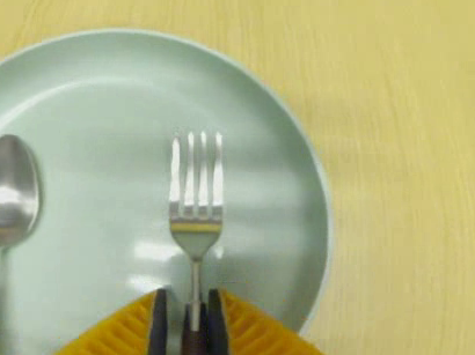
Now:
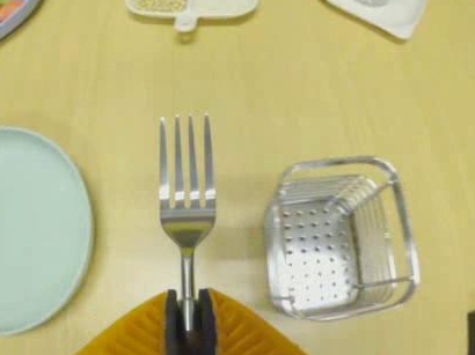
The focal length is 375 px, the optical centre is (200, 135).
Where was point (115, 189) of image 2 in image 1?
[323, 149]
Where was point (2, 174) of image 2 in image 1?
[106, 112]
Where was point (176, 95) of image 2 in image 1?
[371, 24]
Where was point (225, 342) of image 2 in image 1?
on the gripper
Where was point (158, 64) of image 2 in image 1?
out of view
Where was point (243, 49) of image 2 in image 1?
out of view
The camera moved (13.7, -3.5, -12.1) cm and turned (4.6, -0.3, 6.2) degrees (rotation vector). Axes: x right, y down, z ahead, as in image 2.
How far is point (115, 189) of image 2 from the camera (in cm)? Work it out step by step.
Same point in image 1: (323, 149)
Lens distortion: too large to triangulate
Depth by eye ≈ 30.5 cm
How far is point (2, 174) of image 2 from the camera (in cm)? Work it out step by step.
Same point in image 1: (106, 112)
Lens distortion: too large to triangulate
Depth by eye ≈ 30.7 cm
